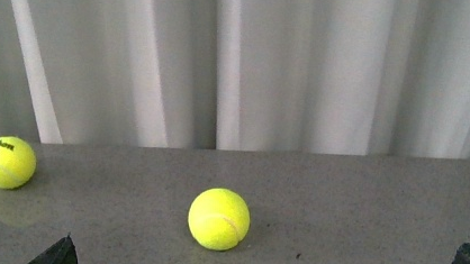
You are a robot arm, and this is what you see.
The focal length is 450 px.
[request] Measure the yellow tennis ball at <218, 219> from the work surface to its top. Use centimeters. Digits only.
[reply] 6.2
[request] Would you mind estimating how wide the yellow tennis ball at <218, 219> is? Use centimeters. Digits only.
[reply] 6.6
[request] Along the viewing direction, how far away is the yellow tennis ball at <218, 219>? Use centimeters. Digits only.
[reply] 47.3
